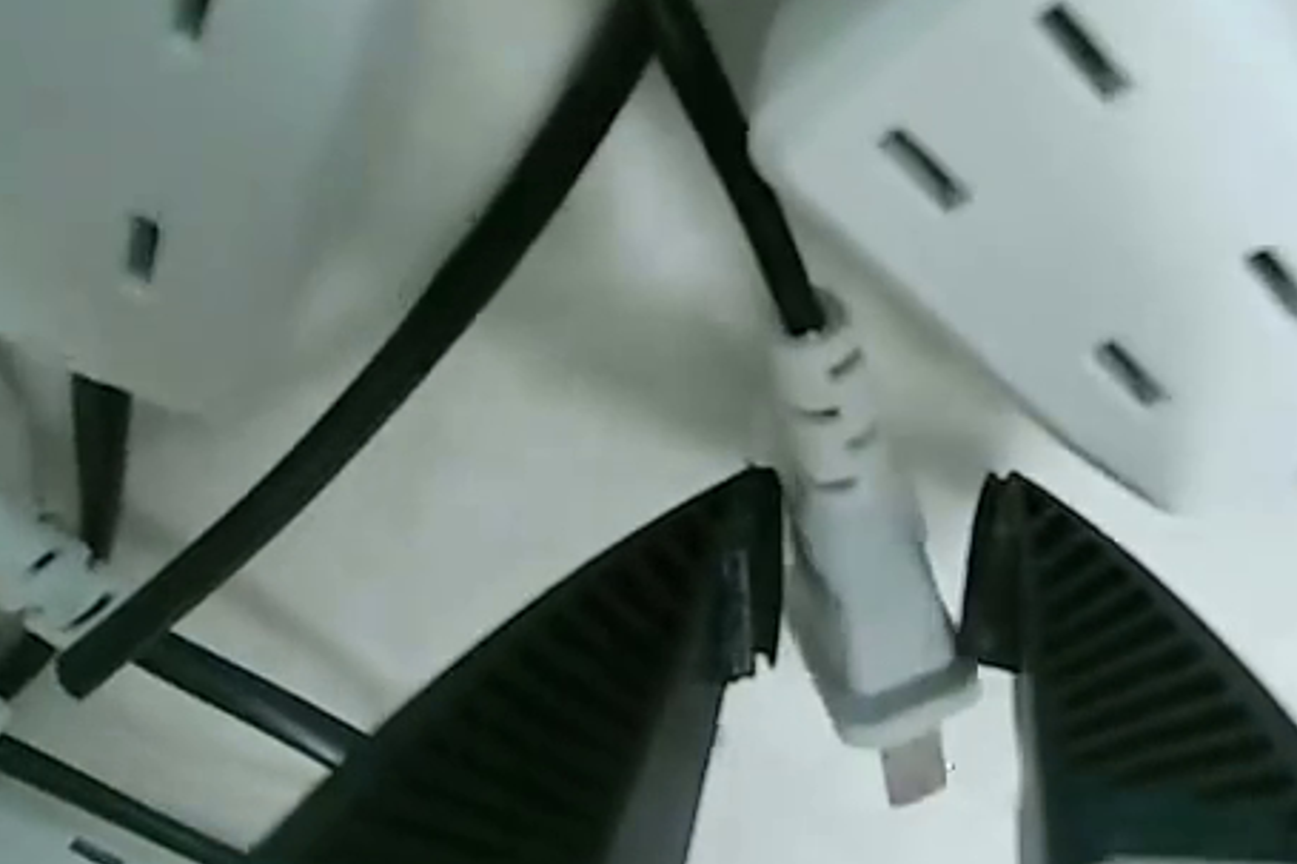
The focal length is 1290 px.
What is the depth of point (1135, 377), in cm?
9.9
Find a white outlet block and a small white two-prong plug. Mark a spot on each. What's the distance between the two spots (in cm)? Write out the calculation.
White outlet block: at (1098, 215), depth ≈ 8.6 cm
Small white two-prong plug: at (859, 605), depth ≈ 12.2 cm
Offset across the image ≈ 3.7 cm
Depth offset = 12.2 - 8.6 = 3.6 cm
Straight-line distance = √(offset across the image² + depth offset²) = √(3.7² + 3.6²) = 5.2 cm
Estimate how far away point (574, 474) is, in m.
0.135
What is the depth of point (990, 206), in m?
0.087
